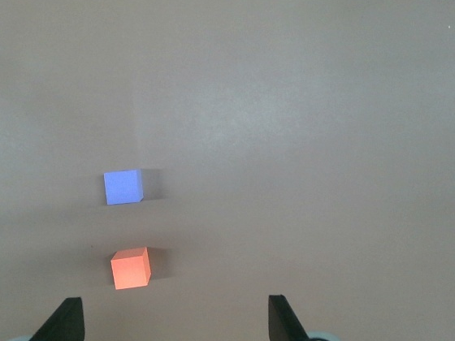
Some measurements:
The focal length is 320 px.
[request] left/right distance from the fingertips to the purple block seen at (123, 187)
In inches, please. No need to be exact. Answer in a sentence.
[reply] The left-right offset of the purple block seen at (123, 187) with respect to the end effector is 5 in left.
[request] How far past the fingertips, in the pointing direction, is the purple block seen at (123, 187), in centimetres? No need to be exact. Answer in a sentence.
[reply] Measured along the approach axis, the fingertips are short of the purple block seen at (123, 187) by 42 cm.
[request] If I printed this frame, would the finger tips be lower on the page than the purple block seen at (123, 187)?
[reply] Yes.
